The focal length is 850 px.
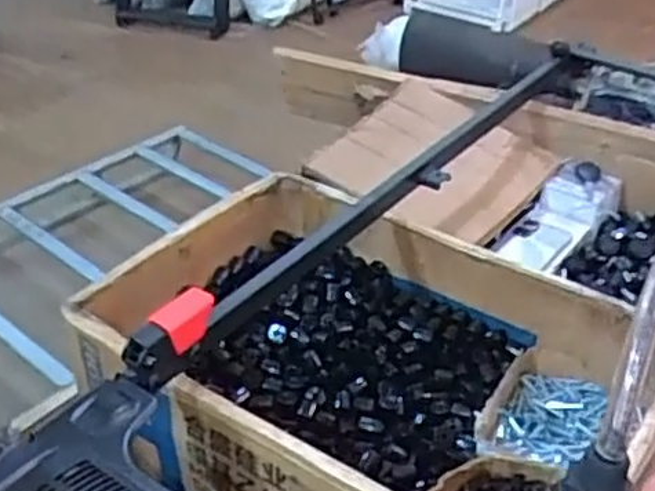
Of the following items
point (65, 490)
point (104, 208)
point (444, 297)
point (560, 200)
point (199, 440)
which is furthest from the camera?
point (104, 208)

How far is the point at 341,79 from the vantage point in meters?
1.371

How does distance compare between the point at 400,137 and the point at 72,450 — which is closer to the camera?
the point at 72,450

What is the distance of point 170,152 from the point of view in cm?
286.6

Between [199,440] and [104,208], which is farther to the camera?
[104,208]

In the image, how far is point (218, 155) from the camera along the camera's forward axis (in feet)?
9.254

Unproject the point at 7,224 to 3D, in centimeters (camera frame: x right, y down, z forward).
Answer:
(-92.4, -6.2, 247.5)

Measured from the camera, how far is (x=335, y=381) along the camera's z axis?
2.992 feet

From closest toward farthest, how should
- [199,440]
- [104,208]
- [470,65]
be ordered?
[199,440], [470,65], [104,208]

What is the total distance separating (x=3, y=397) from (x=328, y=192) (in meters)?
1.359

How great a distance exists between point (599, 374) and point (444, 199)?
12.34 inches

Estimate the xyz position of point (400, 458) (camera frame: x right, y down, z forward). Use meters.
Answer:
(0.072, 0.210, 0.841)

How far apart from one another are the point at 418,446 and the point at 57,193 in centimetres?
206.9

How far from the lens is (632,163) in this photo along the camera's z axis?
1140mm

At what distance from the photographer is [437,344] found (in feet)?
3.081

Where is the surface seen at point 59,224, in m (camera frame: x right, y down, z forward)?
(-0.850, -0.068, 2.722)

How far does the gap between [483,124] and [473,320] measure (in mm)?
268

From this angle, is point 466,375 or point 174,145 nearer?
point 466,375

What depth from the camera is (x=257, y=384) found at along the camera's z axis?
0.920 meters

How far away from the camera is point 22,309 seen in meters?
2.129

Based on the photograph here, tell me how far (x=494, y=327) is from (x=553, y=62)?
0.454 metres

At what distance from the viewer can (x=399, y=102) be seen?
1282 mm

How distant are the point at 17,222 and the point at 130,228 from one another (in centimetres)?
38.6
